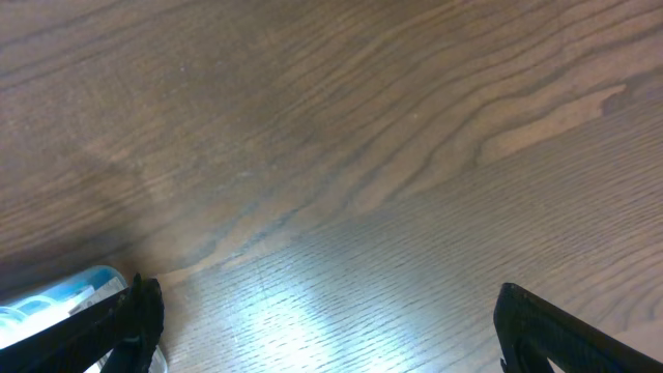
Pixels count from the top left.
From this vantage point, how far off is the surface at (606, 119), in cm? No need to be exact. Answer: 26 centimeters
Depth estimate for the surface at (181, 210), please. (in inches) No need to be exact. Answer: 11 inches
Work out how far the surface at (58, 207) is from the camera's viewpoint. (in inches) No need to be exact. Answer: 10 inches
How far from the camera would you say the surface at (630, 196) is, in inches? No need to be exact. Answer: 11 inches
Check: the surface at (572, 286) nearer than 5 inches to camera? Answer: Nope
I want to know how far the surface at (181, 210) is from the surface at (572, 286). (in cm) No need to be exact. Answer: 33 centimeters
